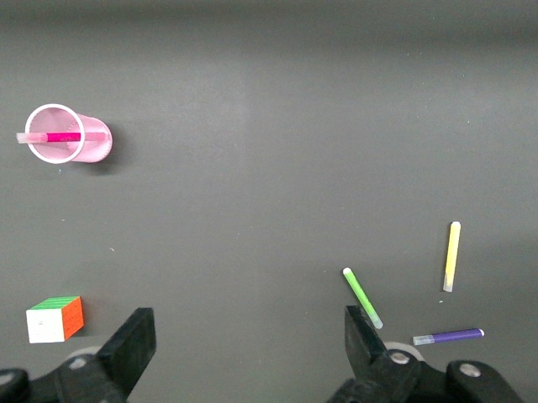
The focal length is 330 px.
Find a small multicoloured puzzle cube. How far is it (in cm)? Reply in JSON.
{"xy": [55, 319], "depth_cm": 56.4}
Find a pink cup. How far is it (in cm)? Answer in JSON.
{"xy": [49, 117], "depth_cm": 51.8}
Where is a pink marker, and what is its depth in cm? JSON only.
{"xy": [55, 136], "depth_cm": 51.1}
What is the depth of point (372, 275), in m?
0.61
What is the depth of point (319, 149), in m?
0.59
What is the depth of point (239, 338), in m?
0.62
